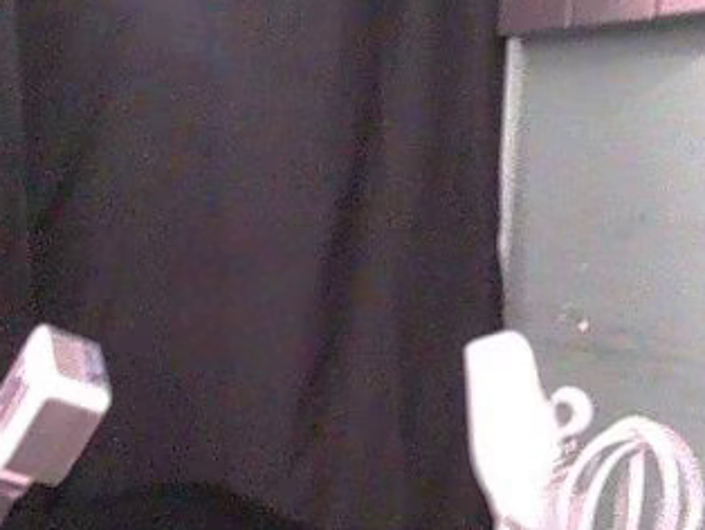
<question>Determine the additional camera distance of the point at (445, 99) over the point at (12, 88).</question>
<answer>20.6 centimetres</answer>
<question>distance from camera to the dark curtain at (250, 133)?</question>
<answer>86.0 centimetres</answer>
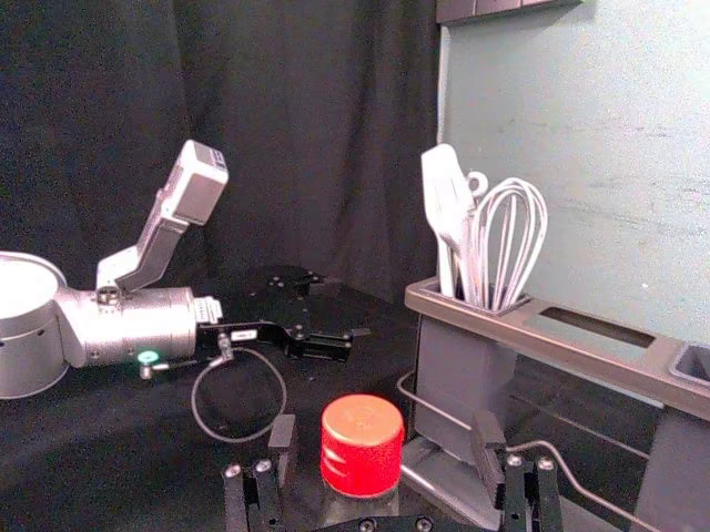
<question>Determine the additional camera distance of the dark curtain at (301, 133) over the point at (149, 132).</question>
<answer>14.1 centimetres</answer>
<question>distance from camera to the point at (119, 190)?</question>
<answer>68.0 centimetres</answer>
